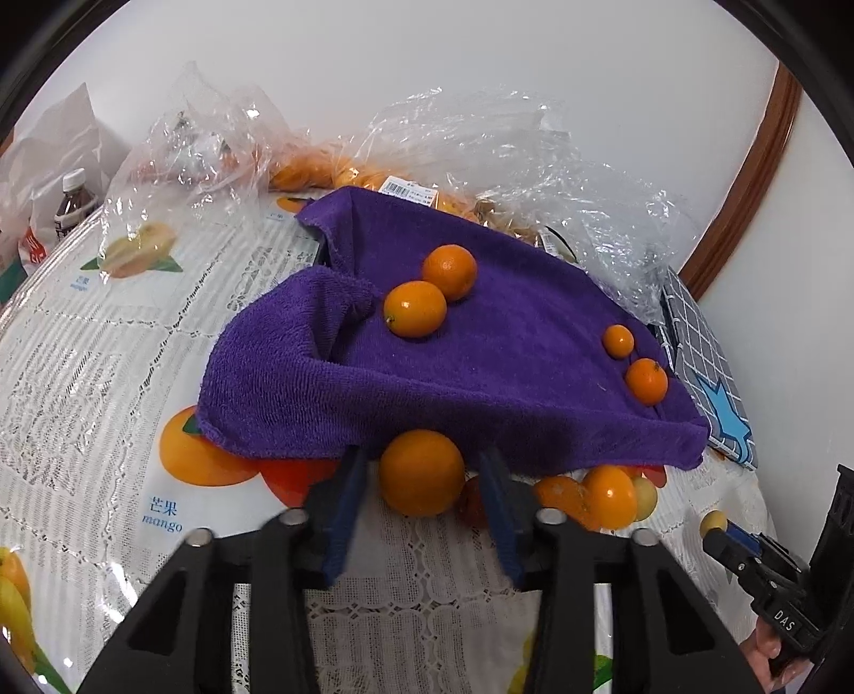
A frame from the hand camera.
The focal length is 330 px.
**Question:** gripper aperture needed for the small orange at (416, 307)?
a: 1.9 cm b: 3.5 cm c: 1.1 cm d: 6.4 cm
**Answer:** b: 3.5 cm

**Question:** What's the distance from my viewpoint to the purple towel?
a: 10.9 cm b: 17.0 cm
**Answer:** a: 10.9 cm

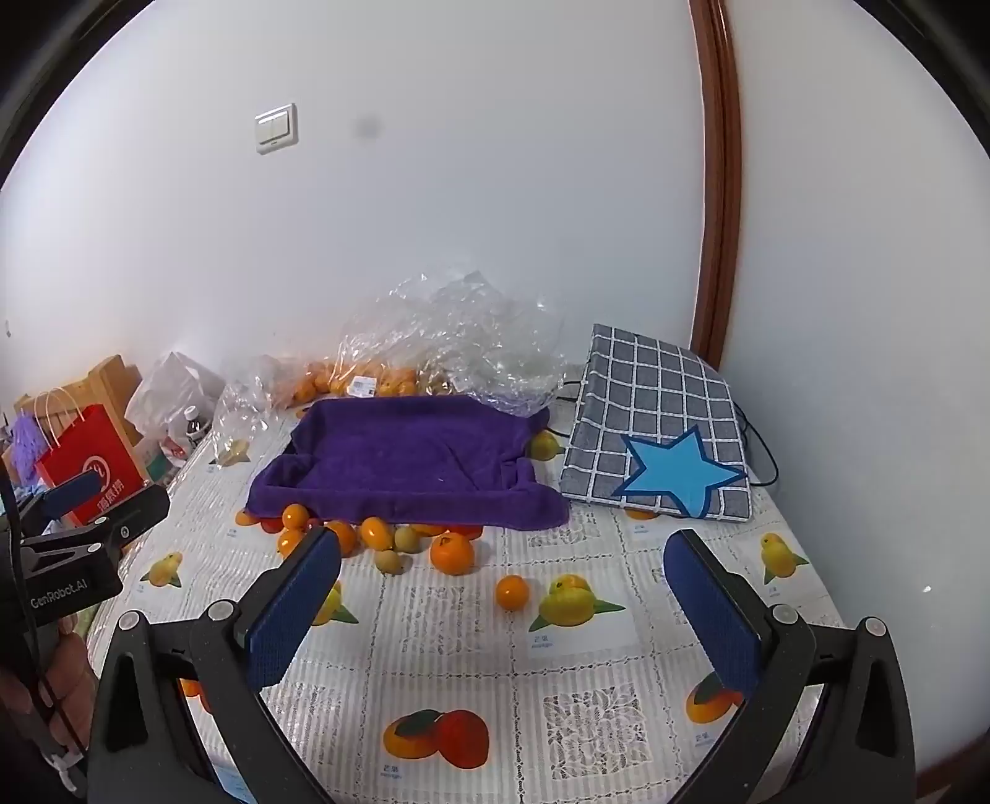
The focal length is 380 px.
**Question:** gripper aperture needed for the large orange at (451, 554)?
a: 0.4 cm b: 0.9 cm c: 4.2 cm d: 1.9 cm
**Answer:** c: 4.2 cm

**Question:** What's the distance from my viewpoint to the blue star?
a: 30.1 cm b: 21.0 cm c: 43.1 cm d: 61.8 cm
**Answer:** c: 43.1 cm

